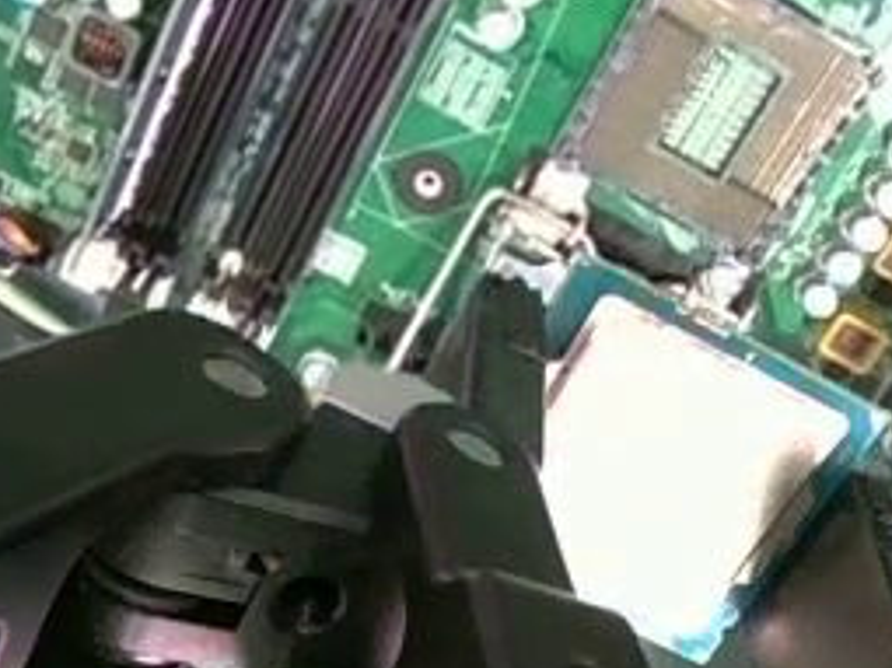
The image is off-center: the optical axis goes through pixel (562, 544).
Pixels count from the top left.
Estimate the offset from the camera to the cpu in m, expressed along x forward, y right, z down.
0.148, 0.012, -0.009
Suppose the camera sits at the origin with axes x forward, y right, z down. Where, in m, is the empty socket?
0.235, 0.025, -0.079
